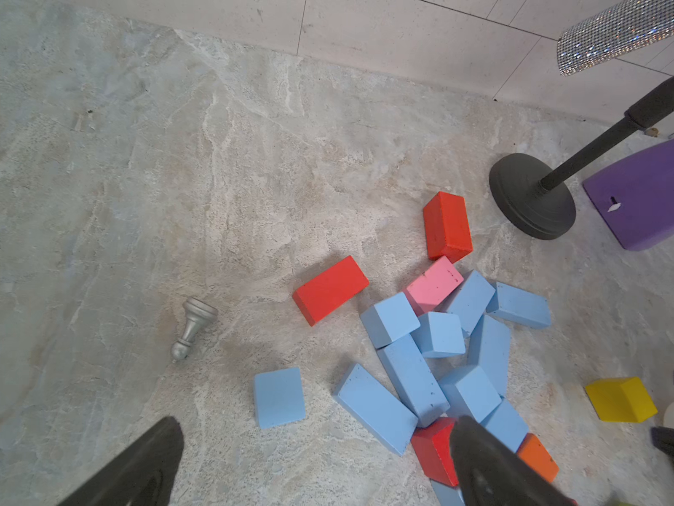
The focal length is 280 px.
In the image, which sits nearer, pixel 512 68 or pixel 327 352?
pixel 327 352

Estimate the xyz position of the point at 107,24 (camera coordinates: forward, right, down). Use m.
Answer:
(0.283, -0.236, -0.219)

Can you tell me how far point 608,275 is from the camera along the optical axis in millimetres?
358

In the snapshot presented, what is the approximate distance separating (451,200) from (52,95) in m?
0.370

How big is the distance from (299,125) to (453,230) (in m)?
0.187

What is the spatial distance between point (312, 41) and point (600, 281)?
442 millimetres

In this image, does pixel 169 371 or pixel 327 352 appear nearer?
pixel 169 371

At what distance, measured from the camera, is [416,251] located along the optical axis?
0.285 meters

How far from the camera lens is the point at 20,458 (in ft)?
0.454

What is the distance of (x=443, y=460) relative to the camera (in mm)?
186

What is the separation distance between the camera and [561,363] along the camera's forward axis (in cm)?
28.3

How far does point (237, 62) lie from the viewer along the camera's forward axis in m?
0.317

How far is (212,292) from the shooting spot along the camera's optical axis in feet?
0.680

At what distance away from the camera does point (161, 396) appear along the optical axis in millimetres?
171

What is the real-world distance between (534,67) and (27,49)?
61.0cm

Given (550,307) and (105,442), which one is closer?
(105,442)

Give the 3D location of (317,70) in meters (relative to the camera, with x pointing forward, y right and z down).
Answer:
(0.354, -0.025, -0.208)
